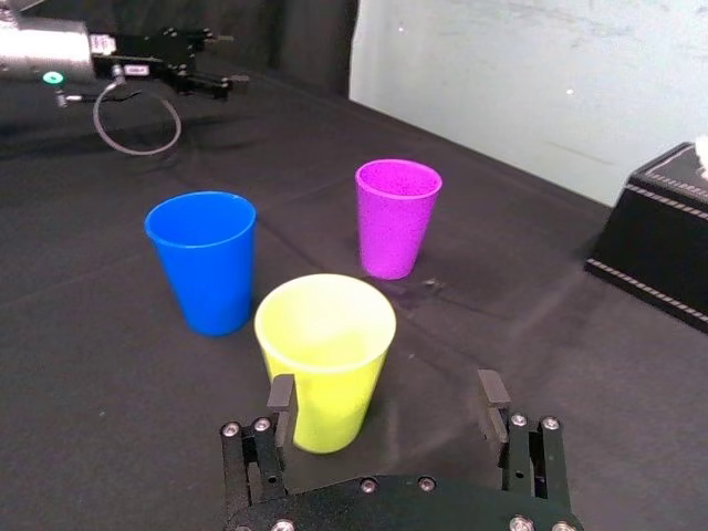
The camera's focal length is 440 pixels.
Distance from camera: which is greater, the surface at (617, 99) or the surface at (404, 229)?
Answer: the surface at (617, 99)
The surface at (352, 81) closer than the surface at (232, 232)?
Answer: no
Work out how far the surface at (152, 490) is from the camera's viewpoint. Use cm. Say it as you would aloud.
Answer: twenty-one centimetres
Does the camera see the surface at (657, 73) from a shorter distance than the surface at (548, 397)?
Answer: no
